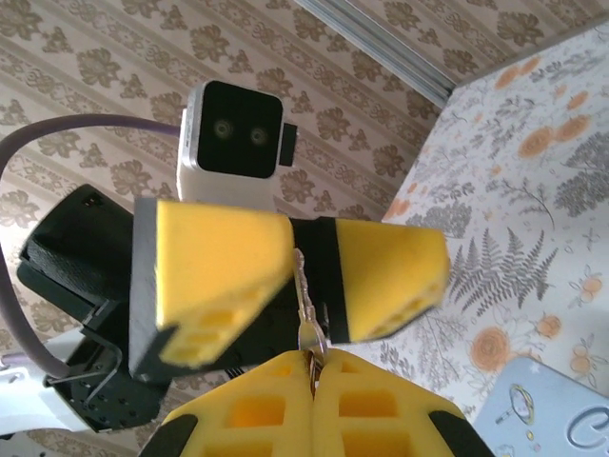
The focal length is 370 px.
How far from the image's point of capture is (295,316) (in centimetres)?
17.1

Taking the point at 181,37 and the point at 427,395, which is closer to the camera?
the point at 427,395

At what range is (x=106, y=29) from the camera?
2.073 ft

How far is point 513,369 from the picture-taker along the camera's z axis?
0.21 m

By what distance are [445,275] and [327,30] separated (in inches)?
27.72

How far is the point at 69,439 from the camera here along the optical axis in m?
0.62

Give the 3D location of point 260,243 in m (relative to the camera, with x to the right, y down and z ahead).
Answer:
(-0.011, 0.004, 0.090)

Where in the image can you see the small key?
(304, 291)

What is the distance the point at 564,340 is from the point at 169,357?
291 millimetres

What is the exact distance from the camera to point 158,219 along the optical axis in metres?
0.10

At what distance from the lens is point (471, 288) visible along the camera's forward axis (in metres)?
0.39

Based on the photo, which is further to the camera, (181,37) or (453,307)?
(181,37)

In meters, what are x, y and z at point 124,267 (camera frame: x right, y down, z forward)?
(-0.101, 0.021, 0.204)

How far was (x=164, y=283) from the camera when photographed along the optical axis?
0.299 ft

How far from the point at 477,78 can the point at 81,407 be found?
705 mm

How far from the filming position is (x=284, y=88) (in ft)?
2.32

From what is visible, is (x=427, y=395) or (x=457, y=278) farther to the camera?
(x=457, y=278)

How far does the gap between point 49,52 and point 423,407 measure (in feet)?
2.58
